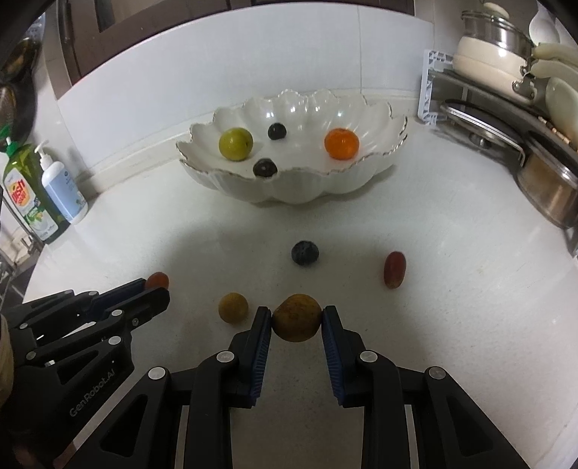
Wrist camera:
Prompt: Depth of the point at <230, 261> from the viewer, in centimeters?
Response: Around 20.7 cm

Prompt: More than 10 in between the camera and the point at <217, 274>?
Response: No

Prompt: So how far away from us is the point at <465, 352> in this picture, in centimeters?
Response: Around 11.8 cm

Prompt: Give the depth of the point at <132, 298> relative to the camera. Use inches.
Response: Around 4.6 in

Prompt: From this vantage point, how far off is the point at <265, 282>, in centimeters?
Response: Around 18.8 cm

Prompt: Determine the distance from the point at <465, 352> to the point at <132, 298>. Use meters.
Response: Around 0.233 m

